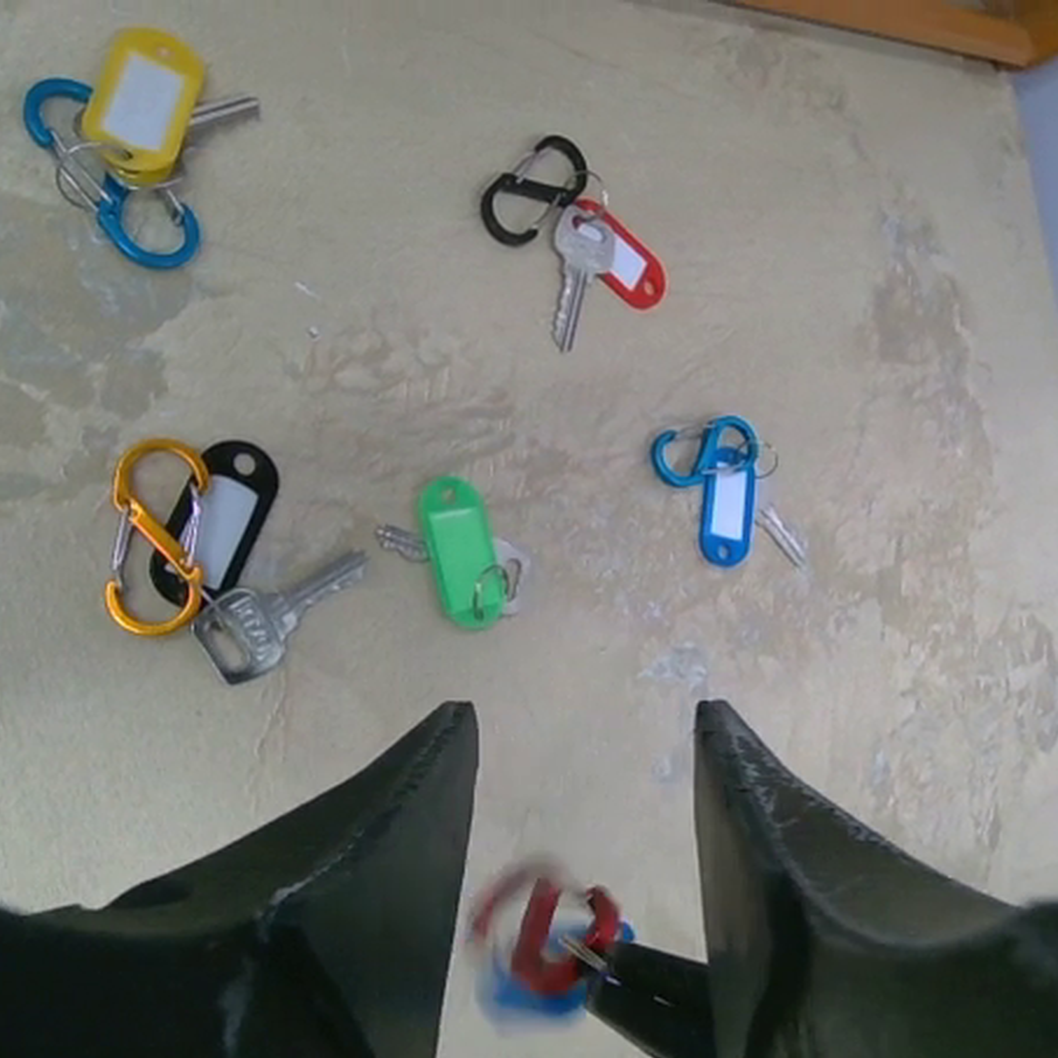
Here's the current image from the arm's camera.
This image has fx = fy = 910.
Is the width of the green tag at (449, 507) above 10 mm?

yes

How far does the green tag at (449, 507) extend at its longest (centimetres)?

4.8 cm

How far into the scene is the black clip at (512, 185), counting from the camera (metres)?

0.309 m

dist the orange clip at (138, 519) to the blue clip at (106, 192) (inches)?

3.3 in

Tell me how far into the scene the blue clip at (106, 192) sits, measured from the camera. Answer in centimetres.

23.0 cm

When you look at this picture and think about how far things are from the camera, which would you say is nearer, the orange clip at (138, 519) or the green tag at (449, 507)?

the orange clip

